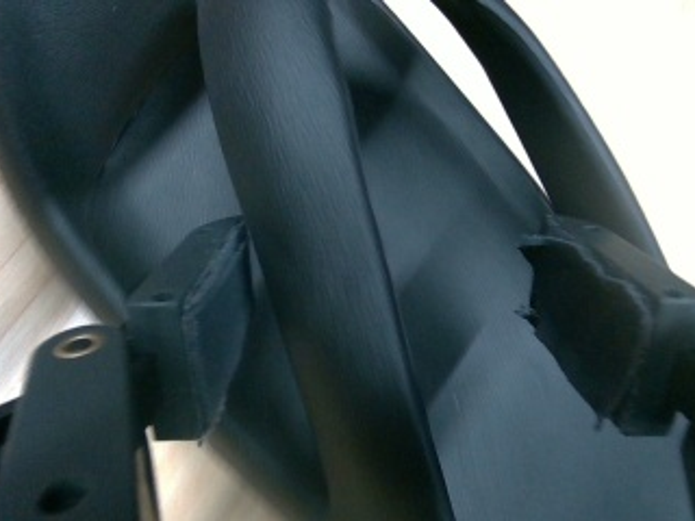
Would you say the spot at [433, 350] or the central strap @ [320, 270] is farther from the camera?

The spot at [433, 350].

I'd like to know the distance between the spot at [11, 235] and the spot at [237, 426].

77 millimetres.

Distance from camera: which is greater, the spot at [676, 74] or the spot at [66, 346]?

The spot at [676, 74].

